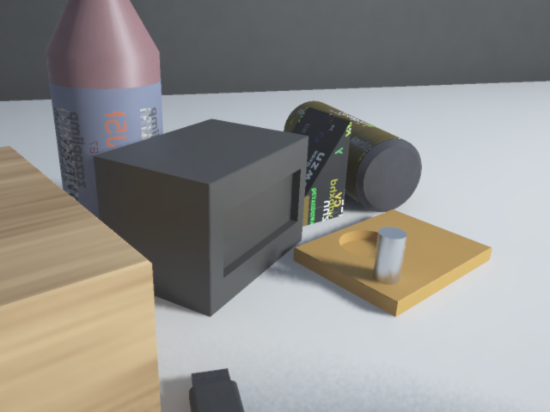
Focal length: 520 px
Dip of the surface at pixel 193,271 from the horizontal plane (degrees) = 90
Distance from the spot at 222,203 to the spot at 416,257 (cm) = 12.0
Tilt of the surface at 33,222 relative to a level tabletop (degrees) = 0
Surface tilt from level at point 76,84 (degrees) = 89
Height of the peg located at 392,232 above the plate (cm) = 2.5
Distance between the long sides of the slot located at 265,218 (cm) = 3.3
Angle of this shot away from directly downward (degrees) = 67
